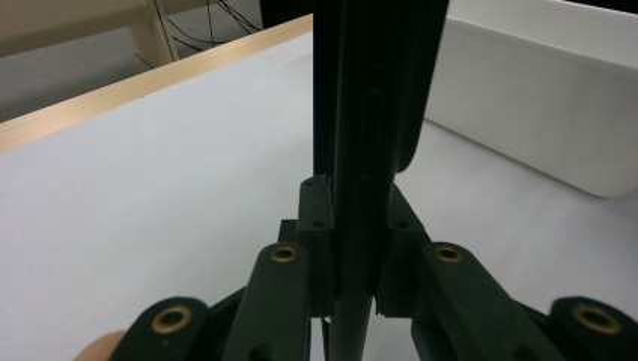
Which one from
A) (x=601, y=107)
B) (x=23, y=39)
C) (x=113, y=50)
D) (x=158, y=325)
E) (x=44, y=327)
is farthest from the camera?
(x=113, y=50)

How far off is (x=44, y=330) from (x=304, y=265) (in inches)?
7.26

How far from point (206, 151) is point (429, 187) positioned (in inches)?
7.32

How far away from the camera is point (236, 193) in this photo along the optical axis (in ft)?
0.804

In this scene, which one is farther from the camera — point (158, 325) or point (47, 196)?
point (47, 196)

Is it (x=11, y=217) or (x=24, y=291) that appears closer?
(x=24, y=291)

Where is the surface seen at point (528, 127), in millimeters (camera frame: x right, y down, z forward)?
(158, -40, 244)

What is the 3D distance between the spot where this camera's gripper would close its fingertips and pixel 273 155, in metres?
0.173

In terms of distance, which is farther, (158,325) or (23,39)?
(23,39)

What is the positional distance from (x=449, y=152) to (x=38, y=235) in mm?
311

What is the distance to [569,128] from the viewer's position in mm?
224

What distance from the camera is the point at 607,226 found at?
228 millimetres

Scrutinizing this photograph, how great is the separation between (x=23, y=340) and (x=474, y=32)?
1.085ft

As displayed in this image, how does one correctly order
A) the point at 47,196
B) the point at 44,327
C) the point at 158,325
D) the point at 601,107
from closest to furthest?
the point at 158,325, the point at 44,327, the point at 601,107, the point at 47,196

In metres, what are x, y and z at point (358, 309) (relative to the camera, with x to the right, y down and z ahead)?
(0.010, 0.034, 0.086)

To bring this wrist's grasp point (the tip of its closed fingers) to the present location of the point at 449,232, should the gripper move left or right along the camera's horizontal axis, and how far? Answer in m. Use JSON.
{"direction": "right", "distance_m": 0.079}

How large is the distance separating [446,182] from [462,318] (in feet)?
0.718

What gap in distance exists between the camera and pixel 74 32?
4.169ft

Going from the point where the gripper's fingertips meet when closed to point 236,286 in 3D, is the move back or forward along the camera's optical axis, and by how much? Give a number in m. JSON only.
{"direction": "forward", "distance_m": 0.078}

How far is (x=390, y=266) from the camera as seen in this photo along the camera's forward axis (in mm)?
77

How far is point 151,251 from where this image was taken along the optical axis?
0.677ft

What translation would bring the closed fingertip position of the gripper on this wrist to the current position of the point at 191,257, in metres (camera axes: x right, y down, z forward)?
(-0.089, 0.041, 0.091)

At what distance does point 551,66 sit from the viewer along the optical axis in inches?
8.30

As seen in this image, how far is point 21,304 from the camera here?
18.0 centimetres

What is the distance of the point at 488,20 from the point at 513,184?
0.170 m

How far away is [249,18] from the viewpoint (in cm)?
174.8

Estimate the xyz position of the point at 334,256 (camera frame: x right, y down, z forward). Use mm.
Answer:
(4, 19, 80)
